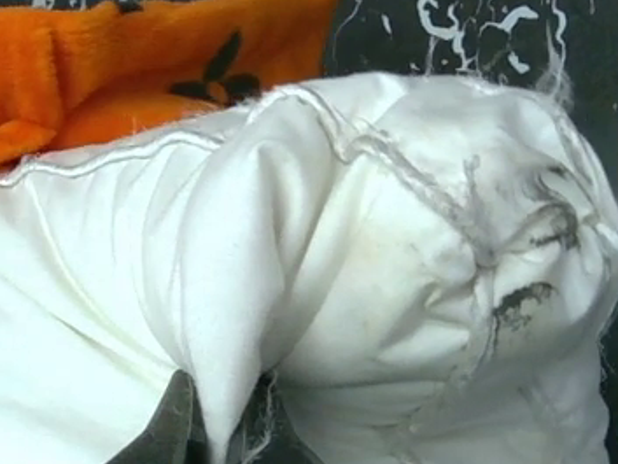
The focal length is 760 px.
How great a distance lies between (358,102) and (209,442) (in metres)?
0.080

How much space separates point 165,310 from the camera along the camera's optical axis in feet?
0.456

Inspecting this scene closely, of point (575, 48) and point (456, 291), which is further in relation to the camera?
point (575, 48)

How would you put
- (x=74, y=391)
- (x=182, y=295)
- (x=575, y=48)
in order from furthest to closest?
(x=575, y=48) > (x=74, y=391) > (x=182, y=295)

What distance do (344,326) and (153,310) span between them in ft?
0.122

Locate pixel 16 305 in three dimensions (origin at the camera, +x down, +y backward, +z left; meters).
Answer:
(0.017, -0.169, 0.067)

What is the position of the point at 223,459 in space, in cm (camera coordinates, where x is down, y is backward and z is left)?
(2.9, -9.5, 1.1)

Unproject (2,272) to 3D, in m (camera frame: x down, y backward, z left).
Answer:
(0.009, -0.174, 0.072)

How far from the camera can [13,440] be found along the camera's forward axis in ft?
0.500

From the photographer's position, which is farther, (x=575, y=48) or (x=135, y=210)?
(x=575, y=48)

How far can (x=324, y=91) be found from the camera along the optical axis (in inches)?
6.28

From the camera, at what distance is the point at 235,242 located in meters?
0.130

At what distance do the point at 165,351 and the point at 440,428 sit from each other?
59 millimetres

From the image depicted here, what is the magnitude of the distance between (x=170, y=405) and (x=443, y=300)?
0.054 metres

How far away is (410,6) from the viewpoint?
1.203 ft

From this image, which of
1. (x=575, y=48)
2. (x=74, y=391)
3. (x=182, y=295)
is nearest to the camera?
(x=182, y=295)

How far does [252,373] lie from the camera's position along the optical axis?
12.5 cm

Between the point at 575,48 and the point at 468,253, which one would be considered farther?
the point at 575,48

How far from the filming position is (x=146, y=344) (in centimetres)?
14.9

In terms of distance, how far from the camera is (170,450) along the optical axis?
3.75 inches

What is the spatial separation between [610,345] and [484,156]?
0.588 ft

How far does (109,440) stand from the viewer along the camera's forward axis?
0.146 meters

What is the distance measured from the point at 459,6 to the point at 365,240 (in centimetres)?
24.3
